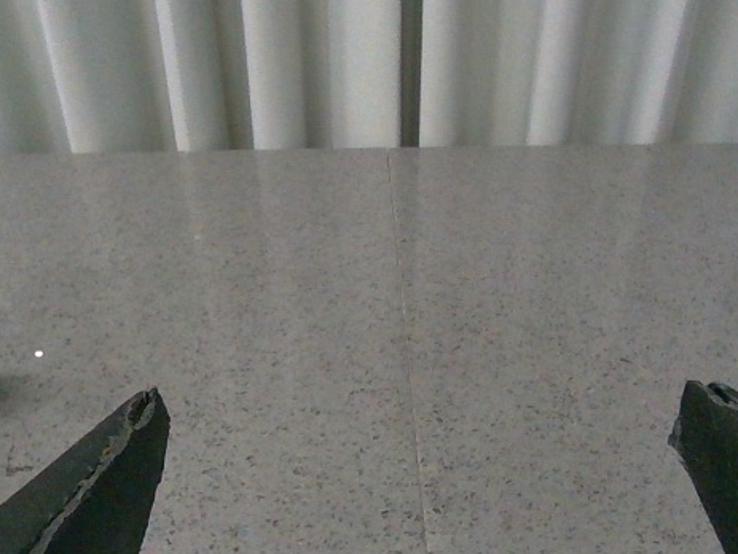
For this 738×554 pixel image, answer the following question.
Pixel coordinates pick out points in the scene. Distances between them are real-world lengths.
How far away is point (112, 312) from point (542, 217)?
1.111 feet

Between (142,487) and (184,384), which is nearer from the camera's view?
(142,487)

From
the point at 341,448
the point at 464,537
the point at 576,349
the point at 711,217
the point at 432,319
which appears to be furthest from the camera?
the point at 711,217

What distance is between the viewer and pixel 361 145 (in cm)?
69.1

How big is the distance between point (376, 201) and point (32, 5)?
0.40m

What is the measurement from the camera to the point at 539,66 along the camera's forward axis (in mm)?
649

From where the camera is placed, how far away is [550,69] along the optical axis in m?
0.65

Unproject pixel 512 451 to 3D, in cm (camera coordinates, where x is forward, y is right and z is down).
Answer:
(30.4, 6.8, 8.3)

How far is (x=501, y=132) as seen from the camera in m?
0.70

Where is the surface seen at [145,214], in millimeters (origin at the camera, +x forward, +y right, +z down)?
(532, -189, -53)

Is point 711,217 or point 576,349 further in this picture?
point 711,217

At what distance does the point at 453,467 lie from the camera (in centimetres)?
29.7

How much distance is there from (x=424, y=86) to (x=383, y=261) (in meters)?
0.27

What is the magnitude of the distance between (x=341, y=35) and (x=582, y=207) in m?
0.29

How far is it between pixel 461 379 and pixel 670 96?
481 millimetres

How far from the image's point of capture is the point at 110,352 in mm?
368

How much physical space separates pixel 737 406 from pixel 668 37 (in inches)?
25.53

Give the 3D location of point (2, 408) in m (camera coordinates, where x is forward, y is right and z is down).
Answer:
(0.327, -0.192, 0.069)

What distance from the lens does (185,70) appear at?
0.63 m

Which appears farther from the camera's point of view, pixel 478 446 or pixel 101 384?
pixel 101 384

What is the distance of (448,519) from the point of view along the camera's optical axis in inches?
10.69

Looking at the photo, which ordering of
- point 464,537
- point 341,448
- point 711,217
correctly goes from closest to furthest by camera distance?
point 464,537 → point 341,448 → point 711,217

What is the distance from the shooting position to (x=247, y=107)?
0.68 metres
